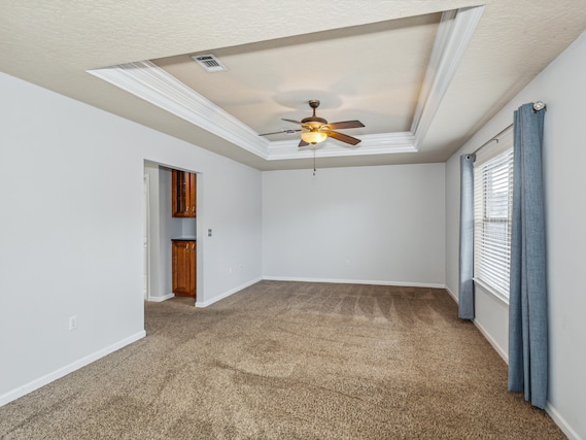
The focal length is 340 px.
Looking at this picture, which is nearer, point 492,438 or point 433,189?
point 492,438

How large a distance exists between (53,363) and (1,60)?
234 centimetres

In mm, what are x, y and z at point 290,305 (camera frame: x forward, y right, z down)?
(5154, -29, 1308)

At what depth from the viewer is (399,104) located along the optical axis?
3.95 metres

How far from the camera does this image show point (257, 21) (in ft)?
5.99

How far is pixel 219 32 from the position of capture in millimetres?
1951

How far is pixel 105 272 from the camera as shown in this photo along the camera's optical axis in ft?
11.2

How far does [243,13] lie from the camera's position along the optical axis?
5.77ft

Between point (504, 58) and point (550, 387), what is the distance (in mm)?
2216

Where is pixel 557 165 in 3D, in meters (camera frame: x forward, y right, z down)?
(2.15, 1.71, -0.35)

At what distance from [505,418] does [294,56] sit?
3.07m

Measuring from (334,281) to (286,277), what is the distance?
1024mm

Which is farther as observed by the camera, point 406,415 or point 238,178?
point 238,178

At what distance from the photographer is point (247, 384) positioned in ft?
8.97

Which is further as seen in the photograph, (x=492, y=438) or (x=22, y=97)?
(x=22, y=97)

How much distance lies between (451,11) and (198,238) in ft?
13.7

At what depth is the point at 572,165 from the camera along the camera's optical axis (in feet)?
6.53

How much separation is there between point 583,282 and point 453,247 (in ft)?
12.4

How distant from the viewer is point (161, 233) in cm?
564

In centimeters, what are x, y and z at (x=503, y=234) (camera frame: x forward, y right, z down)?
(331, 209, 14)

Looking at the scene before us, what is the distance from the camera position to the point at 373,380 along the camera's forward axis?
2776 mm

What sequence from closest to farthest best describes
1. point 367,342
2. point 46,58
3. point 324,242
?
point 46,58
point 367,342
point 324,242

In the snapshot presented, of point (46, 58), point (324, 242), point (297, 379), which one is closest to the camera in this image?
point (46, 58)
